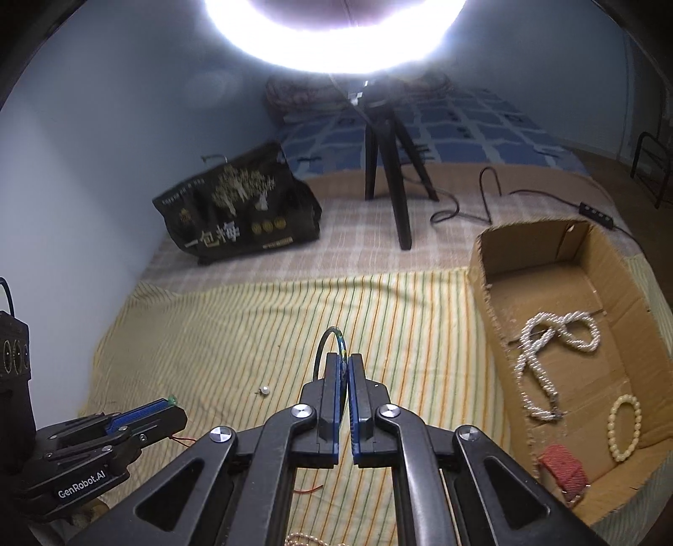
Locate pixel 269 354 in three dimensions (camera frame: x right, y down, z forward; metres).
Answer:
(-0.074, 0.067, 0.265)

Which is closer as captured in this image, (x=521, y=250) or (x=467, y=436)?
(x=467, y=436)

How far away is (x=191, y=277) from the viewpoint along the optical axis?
1.284 ft

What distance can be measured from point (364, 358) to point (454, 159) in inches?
17.35

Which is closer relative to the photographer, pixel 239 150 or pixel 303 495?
pixel 303 495

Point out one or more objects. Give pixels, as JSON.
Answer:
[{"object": "box", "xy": [484, 269]}, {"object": "bangle", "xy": [330, 349]}]

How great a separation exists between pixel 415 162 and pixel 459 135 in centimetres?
37.8

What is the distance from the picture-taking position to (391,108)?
0.233 meters

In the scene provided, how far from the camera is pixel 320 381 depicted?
10.0 cm

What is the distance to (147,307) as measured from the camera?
377 millimetres

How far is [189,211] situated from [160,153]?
1.152ft

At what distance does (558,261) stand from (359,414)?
29.8 cm

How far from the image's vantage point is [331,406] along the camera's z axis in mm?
84

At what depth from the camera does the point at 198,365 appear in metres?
0.278

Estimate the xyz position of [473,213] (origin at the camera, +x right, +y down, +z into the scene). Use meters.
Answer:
(0.186, -0.109, 0.313)

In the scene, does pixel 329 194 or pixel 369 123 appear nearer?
pixel 369 123

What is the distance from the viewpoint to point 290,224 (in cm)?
33.4

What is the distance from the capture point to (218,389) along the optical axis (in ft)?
0.829
